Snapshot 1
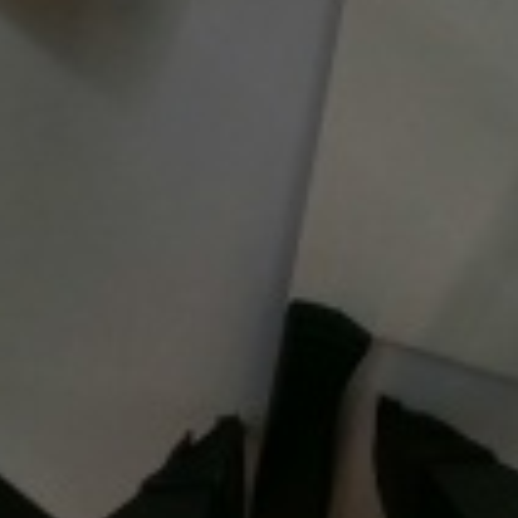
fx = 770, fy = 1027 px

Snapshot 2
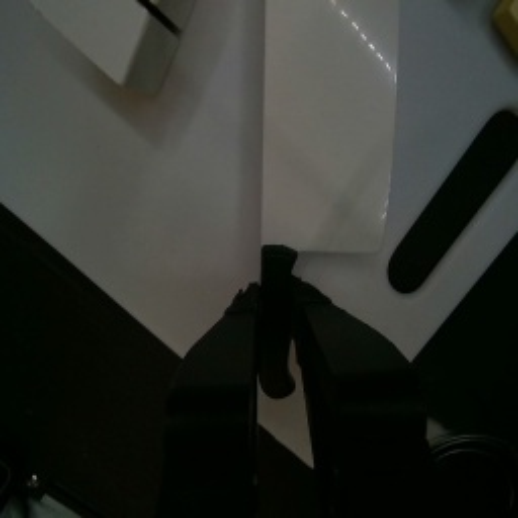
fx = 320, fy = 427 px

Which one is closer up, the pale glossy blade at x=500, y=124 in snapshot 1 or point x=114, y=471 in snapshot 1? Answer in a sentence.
Checking the pale glossy blade at x=500, y=124 in snapshot 1 against point x=114, y=471 in snapshot 1, the one with less depth is the pale glossy blade at x=500, y=124 in snapshot 1.
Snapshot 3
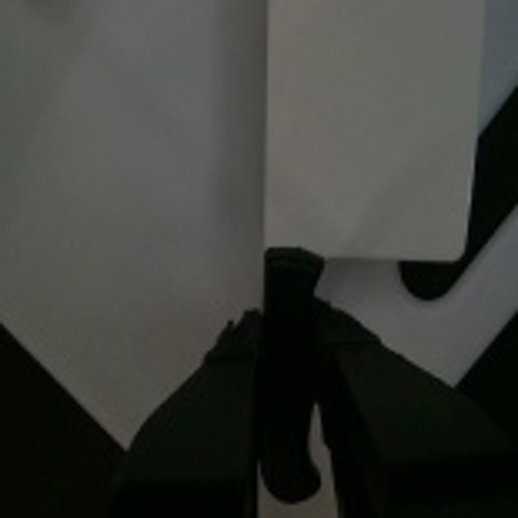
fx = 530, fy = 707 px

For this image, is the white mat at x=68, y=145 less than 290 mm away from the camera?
Yes
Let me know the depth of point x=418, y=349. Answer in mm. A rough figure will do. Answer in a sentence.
The camera is separated from point x=418, y=349 by 182 mm.
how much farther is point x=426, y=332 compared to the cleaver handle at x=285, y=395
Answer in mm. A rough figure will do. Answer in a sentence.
Depth-wise, point x=426, y=332 exceeds the cleaver handle at x=285, y=395 by 54 mm.
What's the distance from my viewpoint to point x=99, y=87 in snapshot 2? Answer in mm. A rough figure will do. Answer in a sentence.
From where the picture was taken, point x=99, y=87 in snapshot 2 is about 153 mm away.
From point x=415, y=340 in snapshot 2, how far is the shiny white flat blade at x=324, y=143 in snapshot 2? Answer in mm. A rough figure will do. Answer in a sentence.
The distance from point x=415, y=340 in snapshot 2 to the shiny white flat blade at x=324, y=143 in snapshot 2 is 104 mm.
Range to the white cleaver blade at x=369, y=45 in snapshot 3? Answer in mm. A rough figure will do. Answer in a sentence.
The image puts the white cleaver blade at x=369, y=45 in snapshot 3 at a depth of 133 mm.
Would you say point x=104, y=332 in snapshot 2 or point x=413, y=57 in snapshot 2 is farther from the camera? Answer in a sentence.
When point x=104, y=332 in snapshot 2 and point x=413, y=57 in snapshot 2 are compared by camera distance, the farther is point x=104, y=332 in snapshot 2.
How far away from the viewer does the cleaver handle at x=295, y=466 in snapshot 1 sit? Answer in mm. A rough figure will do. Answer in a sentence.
As far as I can tell, the cleaver handle at x=295, y=466 in snapshot 1 is 150 mm from the camera.
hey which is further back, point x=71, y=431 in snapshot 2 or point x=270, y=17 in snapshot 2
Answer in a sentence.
Of point x=71, y=431 in snapshot 2 and point x=270, y=17 in snapshot 2, the camera is farther from point x=71, y=431 in snapshot 2.
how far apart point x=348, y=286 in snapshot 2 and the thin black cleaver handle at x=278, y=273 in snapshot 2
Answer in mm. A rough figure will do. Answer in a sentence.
From point x=348, y=286 in snapshot 2 to the thin black cleaver handle at x=278, y=273 in snapshot 2 it is 60 mm.
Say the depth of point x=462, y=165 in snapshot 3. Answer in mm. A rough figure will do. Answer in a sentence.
Seen from the camera, point x=462, y=165 in snapshot 3 lies at a depth of 137 mm.
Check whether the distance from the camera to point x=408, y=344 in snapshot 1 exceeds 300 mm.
No
